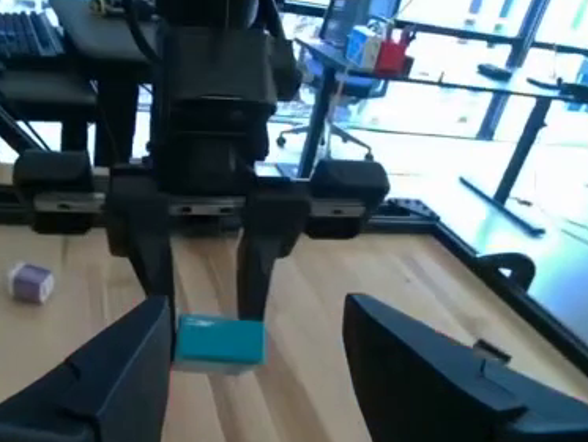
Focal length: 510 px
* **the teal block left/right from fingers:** 0.5 in to the left
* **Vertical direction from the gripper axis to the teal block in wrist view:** Down
